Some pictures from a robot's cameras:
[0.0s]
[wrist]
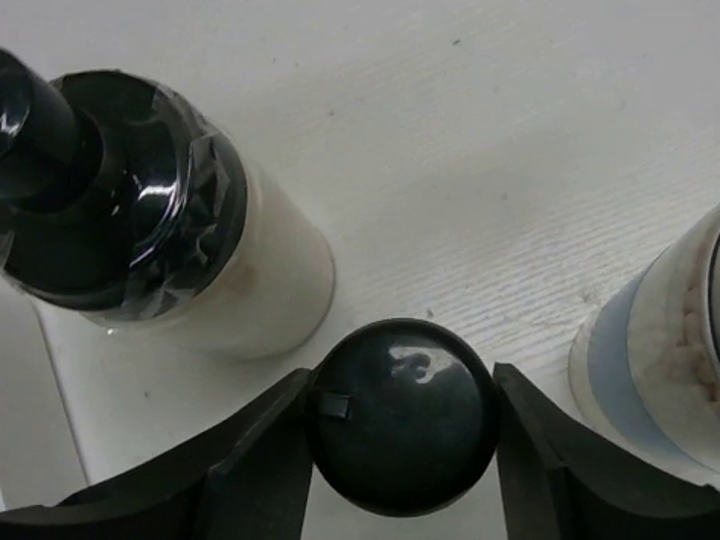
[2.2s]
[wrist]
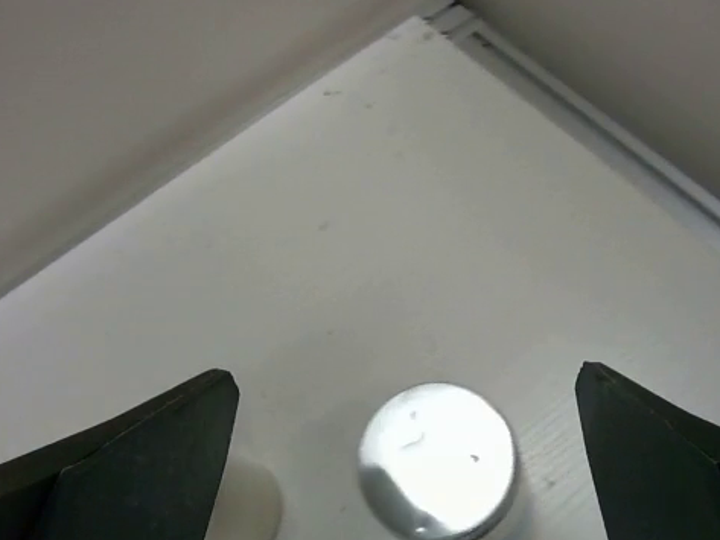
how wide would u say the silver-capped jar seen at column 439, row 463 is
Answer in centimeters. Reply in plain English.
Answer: The silver-capped jar seen at column 439, row 463 measures 5.9 cm across.
